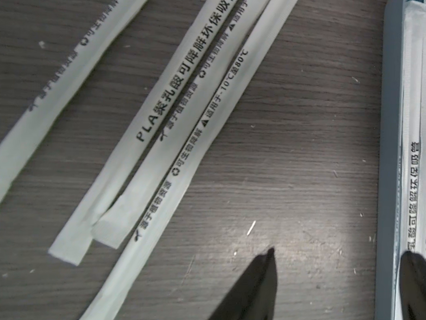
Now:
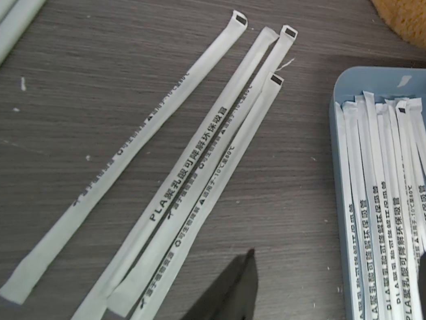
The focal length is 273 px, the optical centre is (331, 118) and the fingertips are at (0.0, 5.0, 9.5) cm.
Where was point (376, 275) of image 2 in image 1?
[418, 231]
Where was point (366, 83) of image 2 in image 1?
out of view
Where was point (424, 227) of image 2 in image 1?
out of view
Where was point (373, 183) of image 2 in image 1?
out of view
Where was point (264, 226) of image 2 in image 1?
[285, 159]
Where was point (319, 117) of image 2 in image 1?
[370, 21]
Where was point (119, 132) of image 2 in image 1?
[80, 11]
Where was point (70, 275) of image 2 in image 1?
[44, 194]
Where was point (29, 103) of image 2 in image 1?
out of view
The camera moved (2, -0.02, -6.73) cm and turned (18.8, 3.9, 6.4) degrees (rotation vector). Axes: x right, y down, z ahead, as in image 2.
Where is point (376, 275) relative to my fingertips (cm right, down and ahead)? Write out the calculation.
Match in image 1: (418, 231)
Lens distortion: small
With the camera's turn undone = (418, 231) rotated by (-18.8, -3.9, -6.4) degrees = (434, 340)
Disparity in y = 340 - 275 = 65 px
Pixels from centre = 340 - 118 = 222 px
Depth = (focal length * move down - pixels from centre * move ahead) / disparity = (273 * (-0.02) - 222 * (-6.73)) / 65 = (-5.46 - (-1494.06)) / 65 = 1488.6 / 65 = 22.9 cm
Right of the camera ≈ 3.8 cm
Down from the camera ≈ 12.4 cm
From the fingertips = (right, down, depth) - fingertips = (3.8, 12.4, 22.9) - (0.0, 5.0, 9.5) = (3.8, 7.4, 13.4) cm
Between the fingers? no
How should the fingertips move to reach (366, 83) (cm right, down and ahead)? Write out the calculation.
Match in image 1: out of view, so can't triangulate
Depth by eye ≈ 25.3 cm
Right of the camera ≈ 3.3 cm
Down from the camera ≈ -3.0 cm
From the fingertips = (right, down, depth) - fingertips = (3.3, -3.0, 25.3) - (0.0, 5.0, 9.5) = (3.3, -8.0, 15.8) cm
Between the fingers? no
